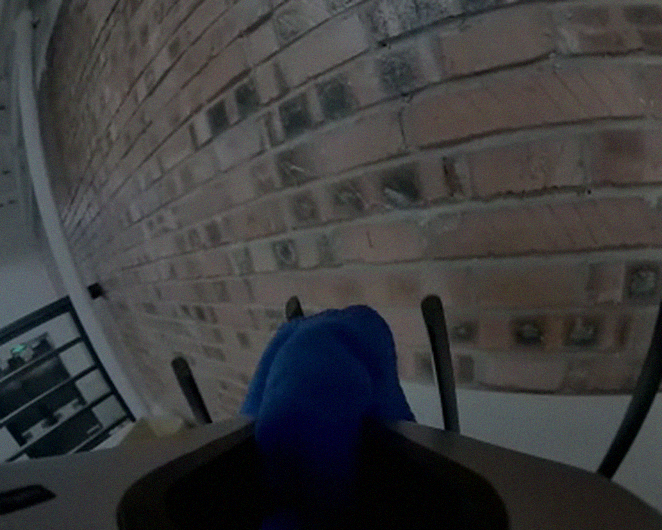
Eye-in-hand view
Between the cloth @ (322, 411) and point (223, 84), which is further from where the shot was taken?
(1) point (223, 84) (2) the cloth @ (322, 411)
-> 1
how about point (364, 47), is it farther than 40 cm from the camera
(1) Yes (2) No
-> 2
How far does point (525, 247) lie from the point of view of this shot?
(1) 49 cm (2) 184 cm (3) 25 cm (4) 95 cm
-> 3
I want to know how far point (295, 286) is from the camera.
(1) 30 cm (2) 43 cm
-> 2
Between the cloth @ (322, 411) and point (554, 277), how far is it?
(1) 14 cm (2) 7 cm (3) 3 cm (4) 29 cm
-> 4
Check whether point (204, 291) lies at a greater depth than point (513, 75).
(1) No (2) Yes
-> 2
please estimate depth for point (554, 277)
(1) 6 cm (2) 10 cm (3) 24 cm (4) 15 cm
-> 3
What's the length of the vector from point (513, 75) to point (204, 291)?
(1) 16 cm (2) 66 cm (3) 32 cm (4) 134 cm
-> 2
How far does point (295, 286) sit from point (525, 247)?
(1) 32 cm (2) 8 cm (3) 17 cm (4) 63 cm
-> 1
